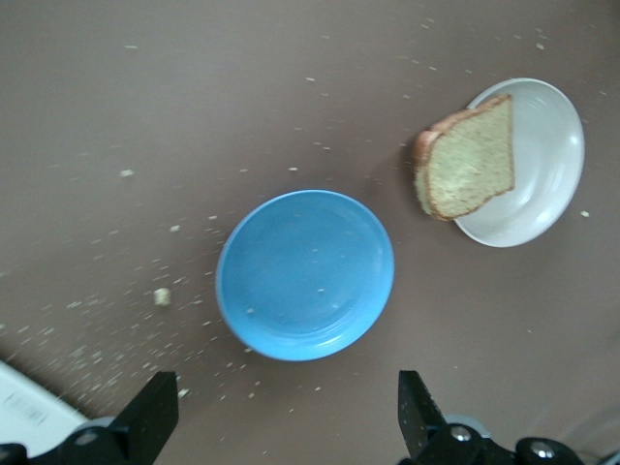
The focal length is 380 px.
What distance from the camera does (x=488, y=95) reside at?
1.362ft

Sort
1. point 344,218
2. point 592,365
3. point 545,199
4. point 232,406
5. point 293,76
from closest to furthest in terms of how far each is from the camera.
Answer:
point 293,76 → point 344,218 → point 232,406 → point 545,199 → point 592,365

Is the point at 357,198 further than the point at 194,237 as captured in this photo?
Yes

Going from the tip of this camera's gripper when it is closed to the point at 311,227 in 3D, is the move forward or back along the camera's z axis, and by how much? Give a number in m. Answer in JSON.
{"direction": "forward", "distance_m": 0.244}

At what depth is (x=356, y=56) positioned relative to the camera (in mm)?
385

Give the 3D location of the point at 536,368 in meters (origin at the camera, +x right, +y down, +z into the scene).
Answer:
(0.340, 0.201, 0.568)

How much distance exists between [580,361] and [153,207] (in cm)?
66.3

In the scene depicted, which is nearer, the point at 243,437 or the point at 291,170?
the point at 291,170

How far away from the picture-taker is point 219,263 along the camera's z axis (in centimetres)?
37.6

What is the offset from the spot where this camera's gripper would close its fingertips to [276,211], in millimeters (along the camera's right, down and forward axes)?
(-27, -88, 223)

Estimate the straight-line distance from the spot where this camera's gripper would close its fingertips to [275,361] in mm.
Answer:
302

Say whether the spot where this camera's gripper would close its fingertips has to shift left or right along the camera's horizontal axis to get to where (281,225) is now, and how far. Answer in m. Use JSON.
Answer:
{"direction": "left", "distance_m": 0.023}

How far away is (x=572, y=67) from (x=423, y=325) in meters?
0.368

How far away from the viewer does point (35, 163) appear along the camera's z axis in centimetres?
33.6

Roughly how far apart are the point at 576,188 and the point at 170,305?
21.13 inches

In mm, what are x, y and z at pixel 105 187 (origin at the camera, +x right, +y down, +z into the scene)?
(-198, -47, 355)

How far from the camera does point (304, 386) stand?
1.540 ft

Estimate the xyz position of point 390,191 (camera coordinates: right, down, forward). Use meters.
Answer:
(0.089, -0.052, 0.433)

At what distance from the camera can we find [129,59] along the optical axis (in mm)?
335

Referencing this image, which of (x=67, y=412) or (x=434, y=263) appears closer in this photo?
(x=67, y=412)

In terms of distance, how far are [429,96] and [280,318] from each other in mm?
300

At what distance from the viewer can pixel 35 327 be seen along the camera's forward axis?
37.0 cm

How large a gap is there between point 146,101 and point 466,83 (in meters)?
0.341

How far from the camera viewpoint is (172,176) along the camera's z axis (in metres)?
0.369

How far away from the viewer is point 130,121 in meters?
0.347

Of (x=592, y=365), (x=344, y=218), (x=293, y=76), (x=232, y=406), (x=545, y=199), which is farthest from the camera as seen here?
(x=592, y=365)

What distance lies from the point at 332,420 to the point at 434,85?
0.433 meters
